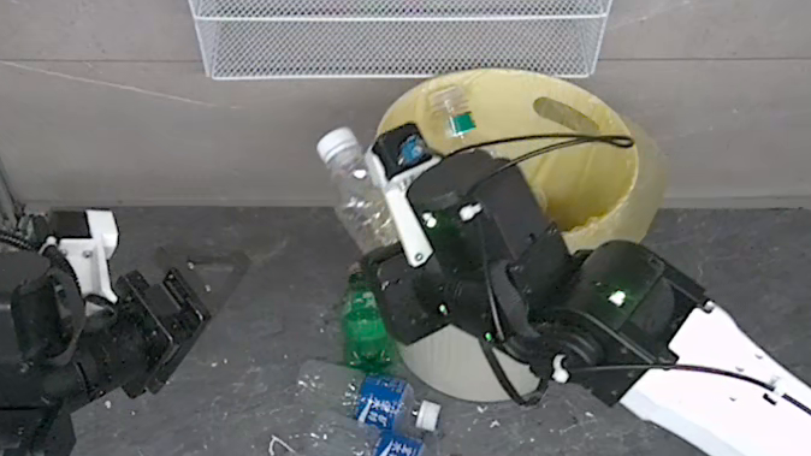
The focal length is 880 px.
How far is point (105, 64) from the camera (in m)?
1.090
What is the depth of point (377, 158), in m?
0.613
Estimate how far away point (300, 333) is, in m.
1.099
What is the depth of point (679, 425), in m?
0.484
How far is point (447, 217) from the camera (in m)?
0.503
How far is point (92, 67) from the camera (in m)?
1.089
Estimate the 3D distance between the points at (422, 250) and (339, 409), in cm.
40.2
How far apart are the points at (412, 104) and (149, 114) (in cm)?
38.5
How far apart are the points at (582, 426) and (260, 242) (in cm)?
49.7
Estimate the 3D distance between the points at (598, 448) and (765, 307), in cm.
31.8
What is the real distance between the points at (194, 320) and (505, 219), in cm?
25.6
